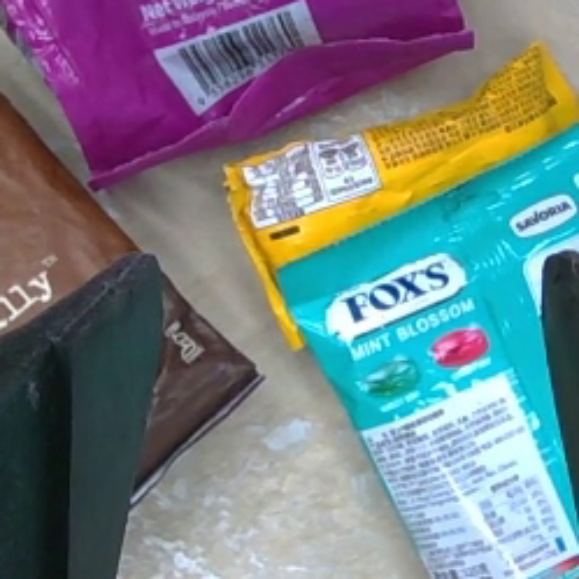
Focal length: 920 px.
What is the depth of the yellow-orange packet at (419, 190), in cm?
31.1
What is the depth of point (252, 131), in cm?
28.4
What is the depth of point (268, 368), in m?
0.307
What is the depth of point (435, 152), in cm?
28.8
